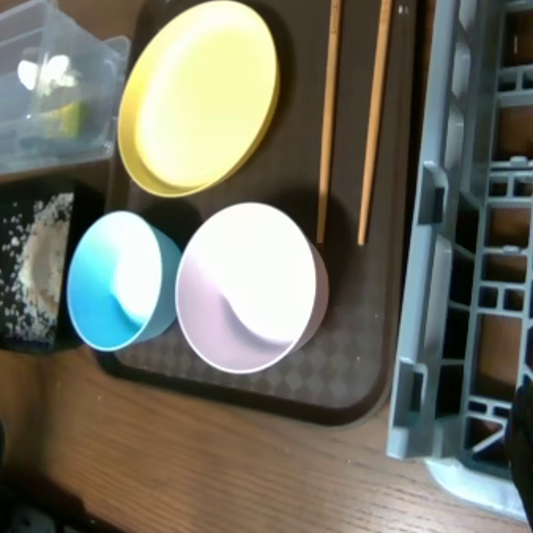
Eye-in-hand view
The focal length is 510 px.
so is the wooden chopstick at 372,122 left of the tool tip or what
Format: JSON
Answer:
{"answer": false}
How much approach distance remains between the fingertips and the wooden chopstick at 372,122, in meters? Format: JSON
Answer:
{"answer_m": 0.300}
